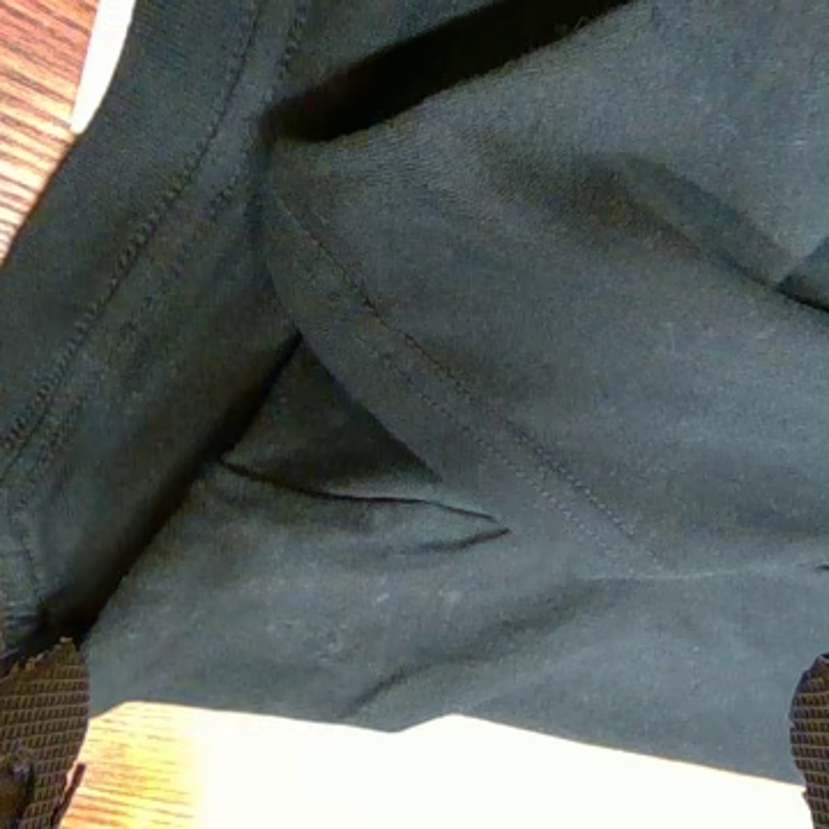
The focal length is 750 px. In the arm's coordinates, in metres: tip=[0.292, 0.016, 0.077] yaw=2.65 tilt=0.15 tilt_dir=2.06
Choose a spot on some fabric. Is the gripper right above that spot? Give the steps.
Fabric: at (567, 369)
Going straight down, the gripper lands at: (396, 376)
Gap right in the image ≈ 0.038 m
Gap up in the image ≈ 0.000 m
Image right, in the arm's axes = (cos(yaw), sin(yaw)) = (cos(2.65), sin(2.65)) = (-0.882, 0.472)
Image up, in the arm's axes = (-sin(yaw), cos(yaw)) = (-0.472, -0.882)
Move = gap right × image right + gap up × image up = 0.038 × (-0.882, 0.472) + 0.000 × (-0.472, -0.882) = (-0.034, 0.018) m
Goal = tip + move = (0.292, 0.016) + (-0.034, 0.018) = (0.258, 0.034) m
Distance to move = √((-0.034)² + 0.018²) = 0.038 m
Lined up (within 0.02 m)? 0.038 ≥ 0.02, so no
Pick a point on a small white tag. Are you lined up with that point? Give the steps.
Small white tag: at (102, 44)
Going straight down, the gripper lands at: (396, 376)
Gap right in the image ≈ -0.050 m
Gap up in the image ≈ 0.068 m
Image right, in the arm's axes = (cos(yaw), sin(yaw)) = (cos(2.65), sin(2.65)) = (-0.882, 0.472)
Image up, in the arm's axes = (-sin(yaw), cos(yaw)) = (-0.472, -0.882)
Move = gap right × image right + gap up × image up = -0.050 × (-0.882, 0.472) + 0.068 × (-0.472, -0.882) = (0.012, -0.084) m
Goal = tip + move = (0.292, 0.016) + (0.012, -0.084) = (0.304, -0.068) m
Distance to move = √(0.012² + (-0.084)²) = 0.085 m
Lined up (within 0.02 m)? 0.085 ≥ 0.02, so no
